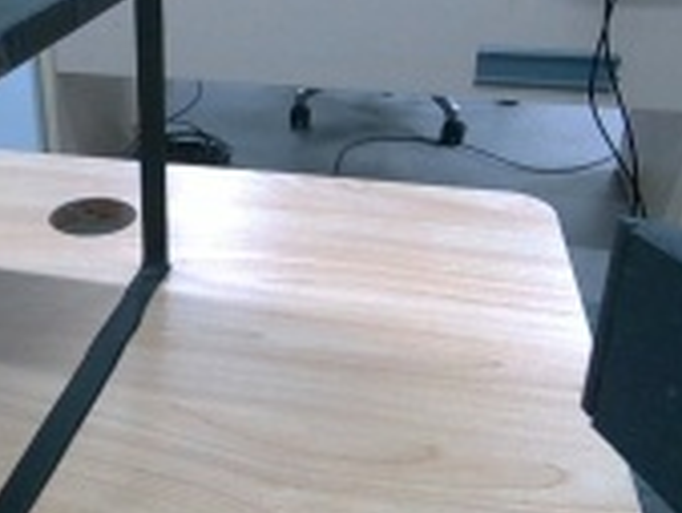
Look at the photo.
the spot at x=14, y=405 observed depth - 0.31 meters
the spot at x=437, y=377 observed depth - 0.35 meters
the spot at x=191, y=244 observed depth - 0.44 meters
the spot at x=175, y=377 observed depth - 0.34 meters
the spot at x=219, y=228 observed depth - 0.46 meters
